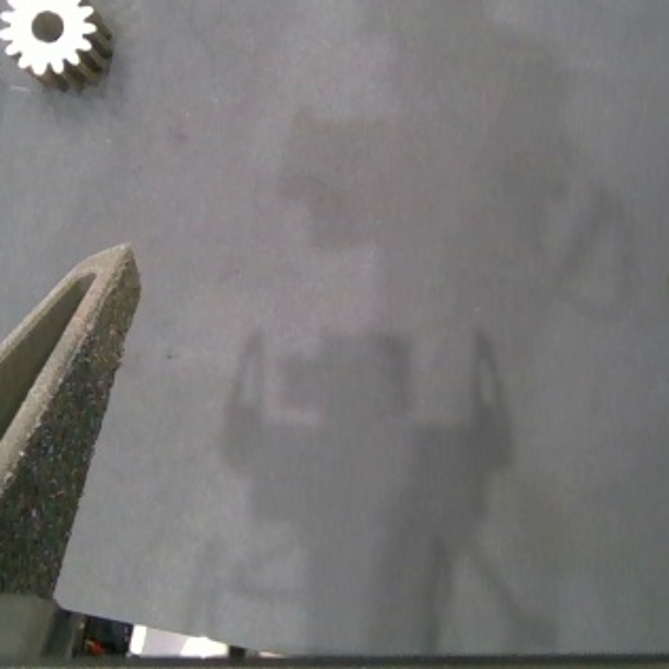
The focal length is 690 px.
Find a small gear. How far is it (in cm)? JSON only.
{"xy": [60, 41], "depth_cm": 30.1}
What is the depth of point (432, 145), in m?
0.325
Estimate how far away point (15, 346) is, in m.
0.095
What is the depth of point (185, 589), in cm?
31.7
